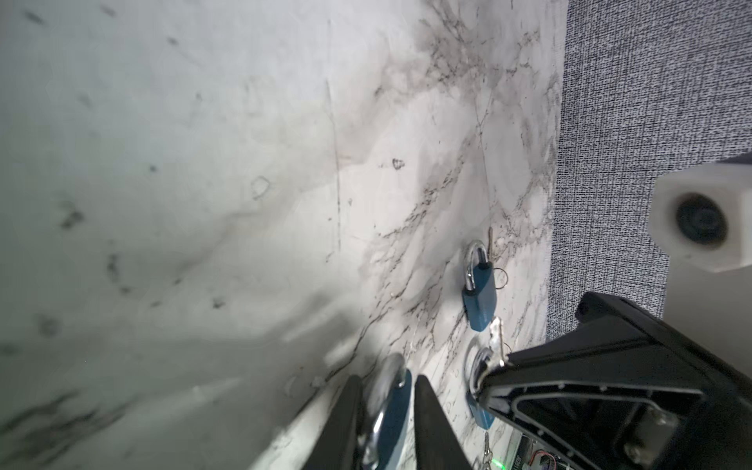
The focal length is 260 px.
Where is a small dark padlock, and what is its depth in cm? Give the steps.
Position in the image: (479, 292)
Edges: (473, 241), (483, 330)
Size in pixels = sqrt((483 - 473)^2 + (330 - 241)^2) = 90 px
True size: about 6.2 cm
Depth = focal length * true size / size in pixels = 260 * 6.2 / 90 = 17.9 cm
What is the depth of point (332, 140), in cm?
9.2
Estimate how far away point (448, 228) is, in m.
0.164
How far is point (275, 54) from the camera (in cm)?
7.4
